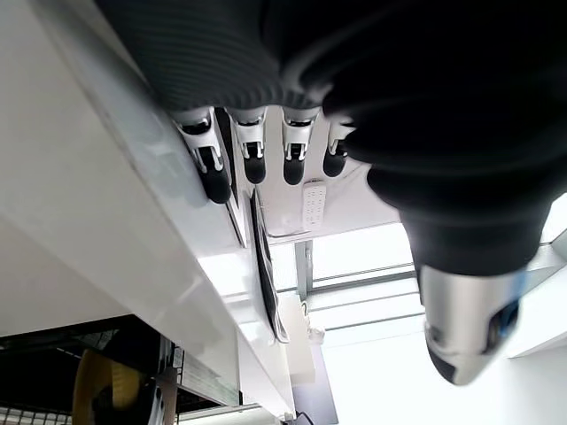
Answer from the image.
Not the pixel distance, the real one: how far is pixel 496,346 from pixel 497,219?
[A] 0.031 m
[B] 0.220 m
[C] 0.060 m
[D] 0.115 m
C
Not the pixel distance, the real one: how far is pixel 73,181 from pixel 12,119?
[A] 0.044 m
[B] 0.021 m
B
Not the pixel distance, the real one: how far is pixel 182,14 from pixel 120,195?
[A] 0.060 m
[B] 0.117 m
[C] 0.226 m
A
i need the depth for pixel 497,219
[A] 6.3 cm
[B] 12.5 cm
A
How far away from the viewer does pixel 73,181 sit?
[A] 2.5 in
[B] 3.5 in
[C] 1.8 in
B
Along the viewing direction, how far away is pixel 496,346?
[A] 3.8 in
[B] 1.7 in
A
